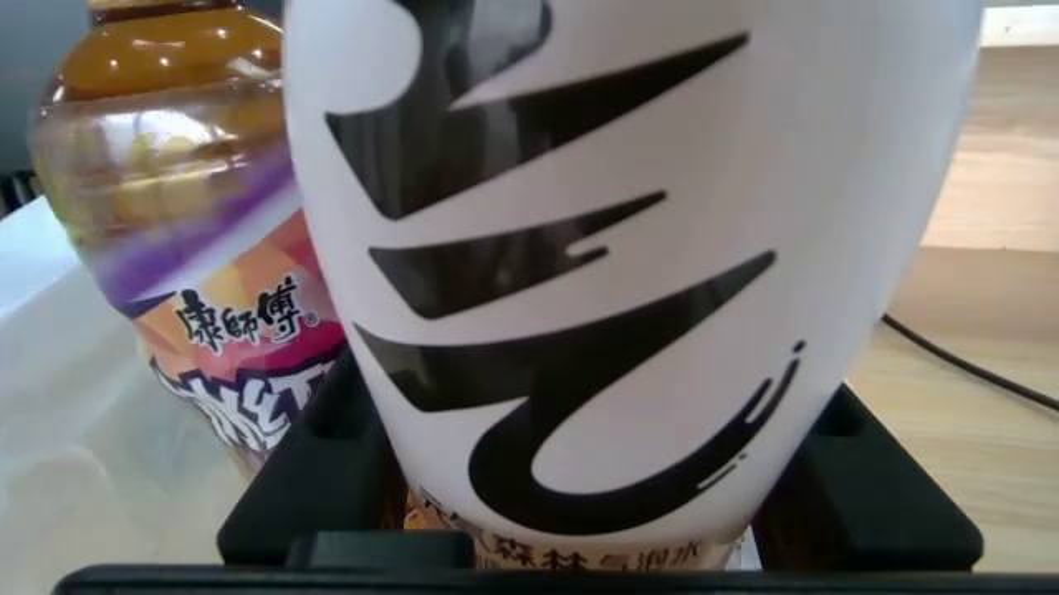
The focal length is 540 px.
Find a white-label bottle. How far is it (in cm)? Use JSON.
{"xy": [629, 248], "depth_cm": 5.0}
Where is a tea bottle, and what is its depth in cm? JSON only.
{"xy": [182, 248], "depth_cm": 9.0}
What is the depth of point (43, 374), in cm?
12.2
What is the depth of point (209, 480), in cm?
21.1
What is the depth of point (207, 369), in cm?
10.1
